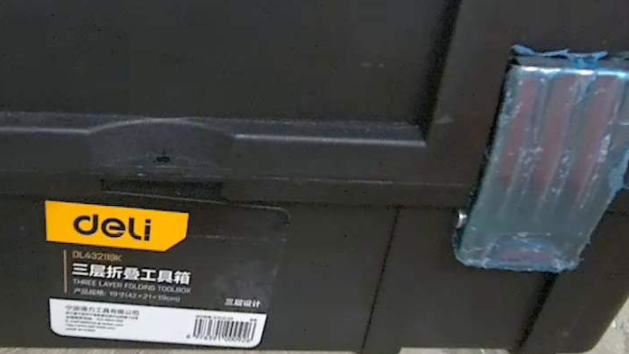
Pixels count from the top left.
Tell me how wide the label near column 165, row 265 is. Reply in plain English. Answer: In reality, the label near column 165, row 265 is 0.082 m wide.
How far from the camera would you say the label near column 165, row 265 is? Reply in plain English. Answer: From where the picture was taken, the label near column 165, row 265 is about 0.219 m away.
